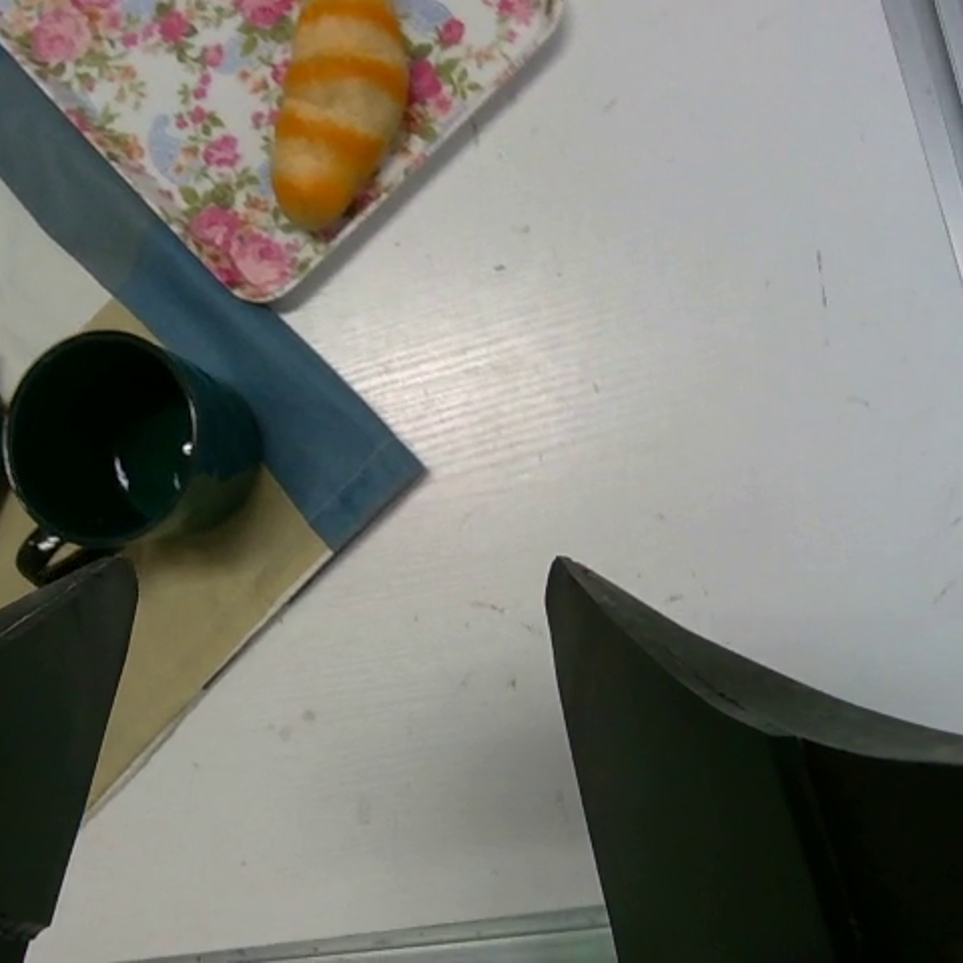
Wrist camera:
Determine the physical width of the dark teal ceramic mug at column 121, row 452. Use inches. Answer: About 4.1 inches.
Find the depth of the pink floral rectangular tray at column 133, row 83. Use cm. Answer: About 41.8 centimeters.
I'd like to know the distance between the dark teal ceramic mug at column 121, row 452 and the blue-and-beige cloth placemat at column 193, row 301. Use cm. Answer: About 8.4 centimeters.
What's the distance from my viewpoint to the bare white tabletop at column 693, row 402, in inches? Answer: About 14.1 inches.
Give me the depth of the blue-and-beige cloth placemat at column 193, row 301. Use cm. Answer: About 39.7 centimeters.
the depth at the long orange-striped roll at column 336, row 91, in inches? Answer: About 14.1 inches.
